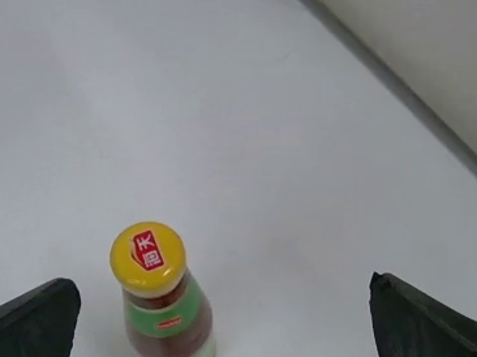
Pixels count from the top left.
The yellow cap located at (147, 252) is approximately 3 cm in width.
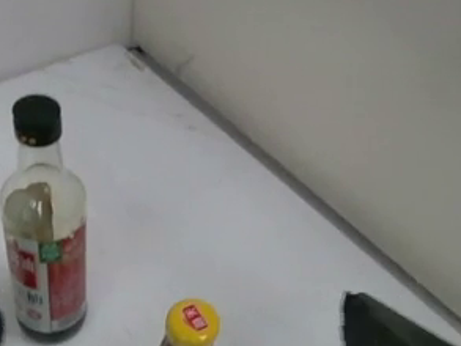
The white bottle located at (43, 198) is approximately 6 cm in width.
